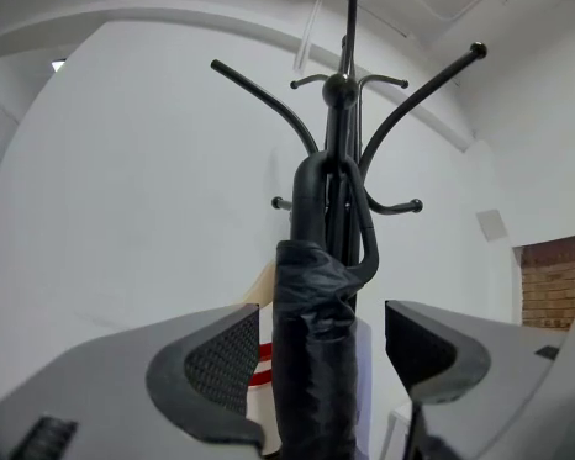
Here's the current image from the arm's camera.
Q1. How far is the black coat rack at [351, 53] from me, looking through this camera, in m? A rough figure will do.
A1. 0.22 m

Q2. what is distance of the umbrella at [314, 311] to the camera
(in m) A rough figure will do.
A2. 0.11 m

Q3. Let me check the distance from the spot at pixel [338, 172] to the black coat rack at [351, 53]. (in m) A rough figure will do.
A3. 0.27 m

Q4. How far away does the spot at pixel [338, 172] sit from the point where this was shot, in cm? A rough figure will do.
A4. 14 cm

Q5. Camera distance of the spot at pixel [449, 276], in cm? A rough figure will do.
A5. 67 cm

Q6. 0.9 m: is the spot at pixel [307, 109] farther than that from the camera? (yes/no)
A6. no

